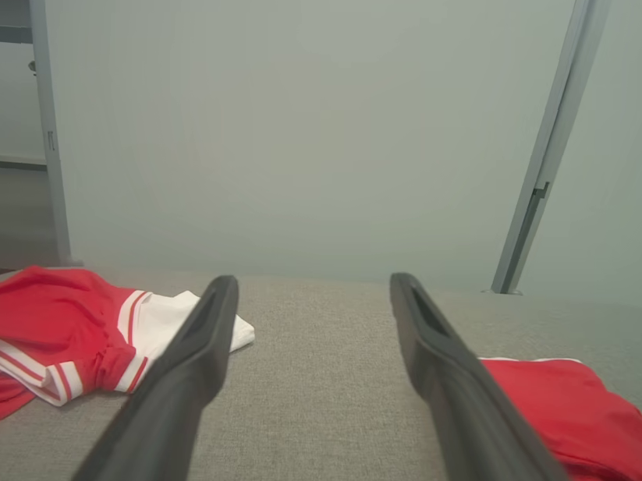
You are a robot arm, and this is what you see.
If I'm looking through this camera, how far away is the spot at pixel x=554, y=279? No need to be exact.
Answer: About 903 millimetres from the camera.
Tell me how far into the scene the folded garment located at x=594, y=436 sits, measured from the camera. No need to be exact.
Answer: Depth: 216 millimetres.
Camera-to-spot at pixel x=237, y=186 range? No need to be exact.
Answer: Roughly 773 millimetres from the viewpoint.
Tell me whether the spot at pixel x=15, y=113 is closer to the camera than the spot at pixel x=379, y=464.
Answer: no
Which one is less deep in the scene, the spot at pixel x=354, y=341 or the spot at pixel x=327, y=131?
Answer: The spot at pixel x=354, y=341, I think.
need distance the folded garment located at x=594, y=436 to the spot at pixel x=379, y=464
No need to be exact.
Answer: Around 132 millimetres.
what depth is the spot at pixel x=227, y=404 at
No need to be exact.
Answer: Its depth is about 286 millimetres.
The spot at pixel x=354, y=341 from the spot at pixel x=227, y=404, distance? No need to be exact.
Answer: The distance is about 144 millimetres.
